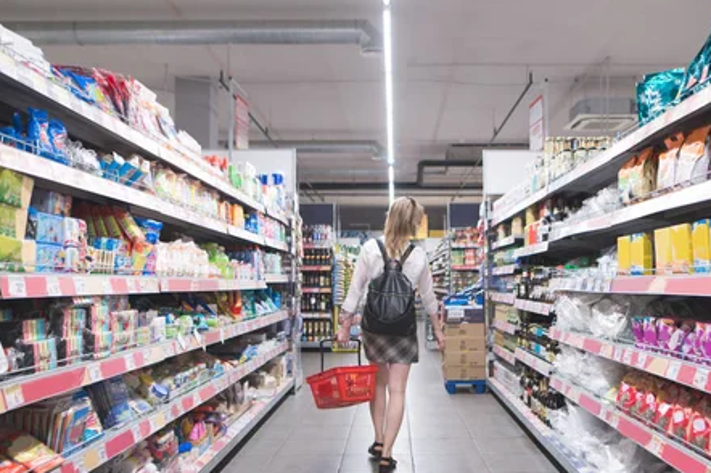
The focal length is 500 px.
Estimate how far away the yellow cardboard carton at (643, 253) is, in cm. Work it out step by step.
Edges: (641, 232), (642, 274)
Physical size ≈ 19.9 cm
Size in the image = √((642 - 641)² + (274 - 232)²) = 42 px
Distance from the camera = focal length · physical size / size in the image = 500 · 19.9 / 42 = 236.9 cm
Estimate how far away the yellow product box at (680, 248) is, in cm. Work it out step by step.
Edges: (680, 224), (682, 272)
Physical size ≈ 20.2 cm
Size in the image = √((682 - 680)² + (272 - 224)²) = 48 px
Distance from the camera = focal length · physical size / size in the image = 500 · 20.2 / 48 = 210.4 cm
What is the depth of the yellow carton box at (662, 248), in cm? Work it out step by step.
Edges: (662, 228), (664, 273)
Physical size ≈ 20.3 cm
Size in the image = √((664 - 662)² + (273 - 228)²) = 45 px
Distance from the camera = focal length · physical size / size in the image = 500 · 20.3 / 45 = 225.6 cm
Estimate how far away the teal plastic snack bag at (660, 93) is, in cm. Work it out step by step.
Edges: (684, 68), (639, 125)
Physical size ≈ 34.5 cm
Size in the image = √((684 - 639)² + (125 - 68)²) = 73 px
Distance from the camera = focal length · physical size / size in the image = 500 · 34.5 / 73 = 236.3 cm
